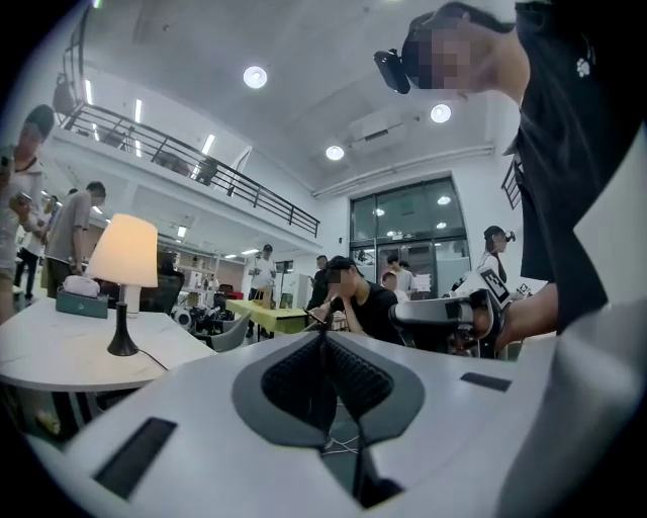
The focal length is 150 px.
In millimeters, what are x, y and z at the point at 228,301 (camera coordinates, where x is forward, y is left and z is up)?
(1829, 1270, -574)

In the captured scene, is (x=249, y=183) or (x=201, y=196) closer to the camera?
(x=201, y=196)

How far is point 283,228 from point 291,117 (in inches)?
126.26

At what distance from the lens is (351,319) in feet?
2.743

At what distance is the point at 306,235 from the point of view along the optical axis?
193.21 inches

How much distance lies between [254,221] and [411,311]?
3.886 meters

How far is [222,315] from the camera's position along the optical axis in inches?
93.39

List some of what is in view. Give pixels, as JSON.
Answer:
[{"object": "lamp", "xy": [123, 253]}, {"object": "smooth white round table", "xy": [61, 354]}]

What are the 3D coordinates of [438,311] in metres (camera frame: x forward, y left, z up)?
(0.145, -0.130, -0.059)

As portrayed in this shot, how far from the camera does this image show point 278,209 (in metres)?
4.110

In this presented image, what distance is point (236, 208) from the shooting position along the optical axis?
3.051 m

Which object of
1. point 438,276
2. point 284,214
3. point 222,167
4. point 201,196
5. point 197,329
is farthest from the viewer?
point 284,214

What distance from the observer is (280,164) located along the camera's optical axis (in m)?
4.292

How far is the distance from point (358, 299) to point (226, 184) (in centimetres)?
412.7

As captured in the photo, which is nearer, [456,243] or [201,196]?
[201,196]

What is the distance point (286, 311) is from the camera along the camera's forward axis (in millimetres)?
1628

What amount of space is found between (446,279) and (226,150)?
755.3 centimetres

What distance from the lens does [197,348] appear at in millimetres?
376
